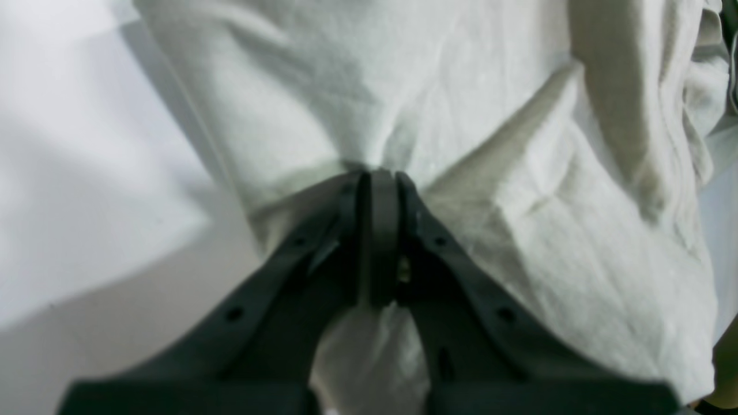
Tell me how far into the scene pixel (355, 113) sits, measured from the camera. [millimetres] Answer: 120
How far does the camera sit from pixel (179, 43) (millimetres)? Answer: 96
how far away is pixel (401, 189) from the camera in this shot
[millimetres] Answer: 103
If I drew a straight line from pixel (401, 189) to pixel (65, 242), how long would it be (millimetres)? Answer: 103
